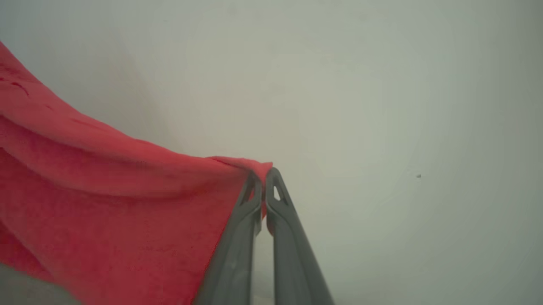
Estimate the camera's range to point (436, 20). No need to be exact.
27 centimeters

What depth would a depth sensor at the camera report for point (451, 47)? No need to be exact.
28 centimeters

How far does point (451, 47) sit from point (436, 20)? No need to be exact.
4 centimeters

